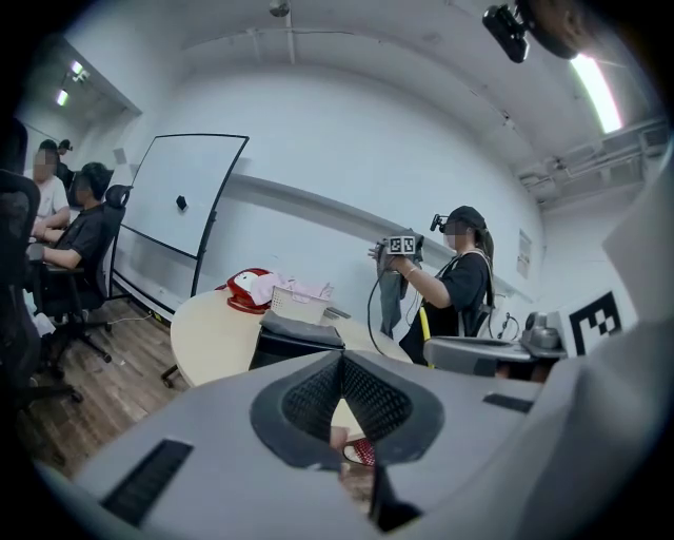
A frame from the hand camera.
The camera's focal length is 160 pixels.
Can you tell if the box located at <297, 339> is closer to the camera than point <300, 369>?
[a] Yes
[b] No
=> [b]
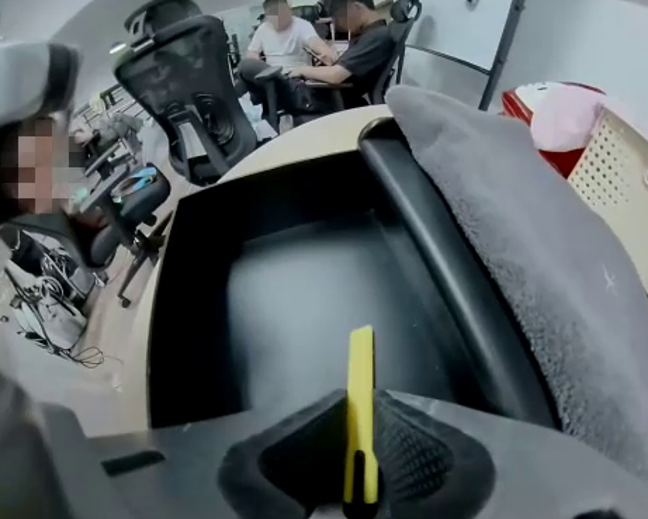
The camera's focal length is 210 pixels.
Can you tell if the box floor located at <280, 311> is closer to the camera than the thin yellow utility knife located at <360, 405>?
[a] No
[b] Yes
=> [a]
